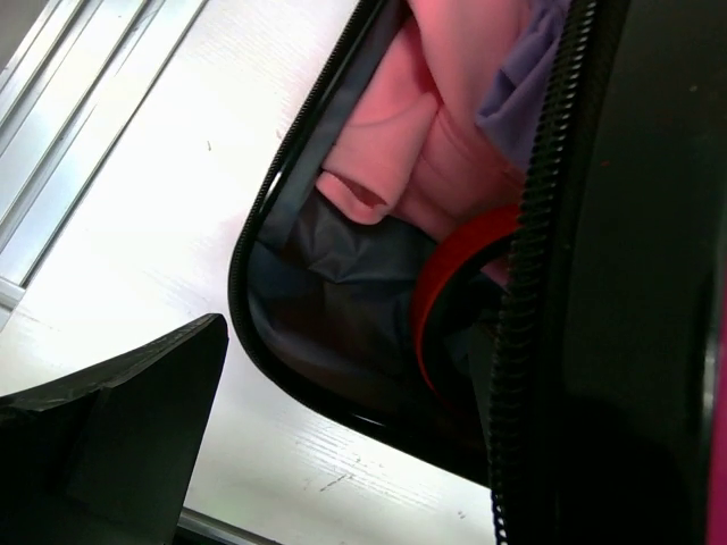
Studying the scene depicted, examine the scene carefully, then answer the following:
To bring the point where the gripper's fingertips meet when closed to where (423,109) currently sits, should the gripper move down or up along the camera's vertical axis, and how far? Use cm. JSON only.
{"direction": "up", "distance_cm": 10.8}

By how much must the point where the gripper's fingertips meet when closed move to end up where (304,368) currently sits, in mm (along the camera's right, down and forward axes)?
(-26, 33, 93)

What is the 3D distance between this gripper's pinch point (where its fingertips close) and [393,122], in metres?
0.14

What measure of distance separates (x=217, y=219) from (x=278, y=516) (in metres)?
0.24

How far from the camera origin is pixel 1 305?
0.29 meters

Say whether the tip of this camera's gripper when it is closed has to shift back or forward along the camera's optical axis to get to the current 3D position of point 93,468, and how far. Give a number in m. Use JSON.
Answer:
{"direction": "back", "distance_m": 0.071}

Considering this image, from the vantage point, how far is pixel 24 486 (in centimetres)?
6.3

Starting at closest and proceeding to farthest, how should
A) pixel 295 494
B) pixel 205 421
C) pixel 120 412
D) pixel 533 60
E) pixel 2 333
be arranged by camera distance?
pixel 120 412 → pixel 205 421 → pixel 533 60 → pixel 2 333 → pixel 295 494

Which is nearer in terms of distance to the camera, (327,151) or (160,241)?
(327,151)

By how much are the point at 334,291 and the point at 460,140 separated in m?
0.12

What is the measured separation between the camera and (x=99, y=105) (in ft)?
0.93

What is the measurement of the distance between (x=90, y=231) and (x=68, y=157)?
0.05 meters

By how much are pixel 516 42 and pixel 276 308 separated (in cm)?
19.3

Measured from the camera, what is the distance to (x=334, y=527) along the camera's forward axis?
36.8 cm

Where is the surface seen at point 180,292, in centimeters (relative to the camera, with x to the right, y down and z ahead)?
(-12.8, 1.1, 31.1)

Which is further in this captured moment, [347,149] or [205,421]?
[347,149]

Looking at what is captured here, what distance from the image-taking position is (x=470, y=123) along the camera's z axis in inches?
9.55

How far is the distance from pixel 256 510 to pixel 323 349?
17.5 centimetres

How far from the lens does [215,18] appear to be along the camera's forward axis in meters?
0.29

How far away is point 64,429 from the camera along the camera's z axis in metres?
0.07

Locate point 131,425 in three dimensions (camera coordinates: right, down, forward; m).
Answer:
(-0.048, 0.030, 0.091)

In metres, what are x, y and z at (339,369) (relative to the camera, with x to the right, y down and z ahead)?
(-0.014, 0.054, 0.260)

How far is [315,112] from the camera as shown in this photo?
21.1cm

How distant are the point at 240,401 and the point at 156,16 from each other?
0.887 ft

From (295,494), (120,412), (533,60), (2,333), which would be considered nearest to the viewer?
(120,412)

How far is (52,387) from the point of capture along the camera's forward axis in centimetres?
8.5

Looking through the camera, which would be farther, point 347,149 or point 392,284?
point 392,284
